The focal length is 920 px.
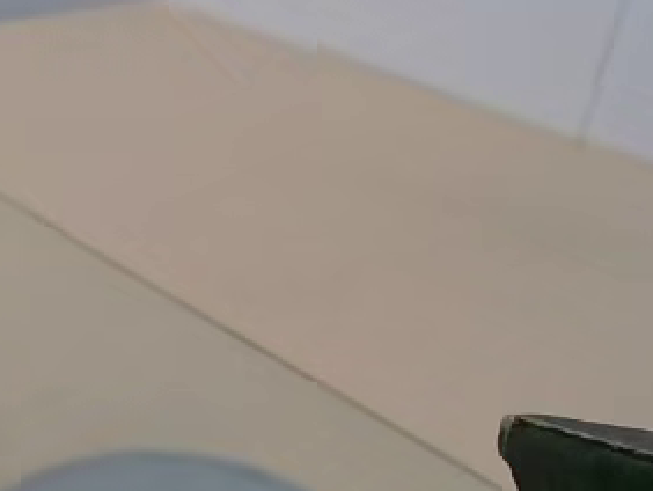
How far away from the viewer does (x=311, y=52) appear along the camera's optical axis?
2.648ft

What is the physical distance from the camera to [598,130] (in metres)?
0.687

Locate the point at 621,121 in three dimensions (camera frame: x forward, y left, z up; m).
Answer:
(0.678, -0.197, 0.082)

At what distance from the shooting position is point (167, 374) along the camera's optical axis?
1.105ft

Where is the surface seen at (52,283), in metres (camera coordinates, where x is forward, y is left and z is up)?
(0.379, 0.117, -0.016)

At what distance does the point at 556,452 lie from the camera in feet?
0.304

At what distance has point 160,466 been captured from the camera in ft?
0.270

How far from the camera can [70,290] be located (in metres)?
0.378

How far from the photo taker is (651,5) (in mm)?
652

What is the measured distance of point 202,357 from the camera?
0.351 meters

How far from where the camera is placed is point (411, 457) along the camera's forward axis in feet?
1.040
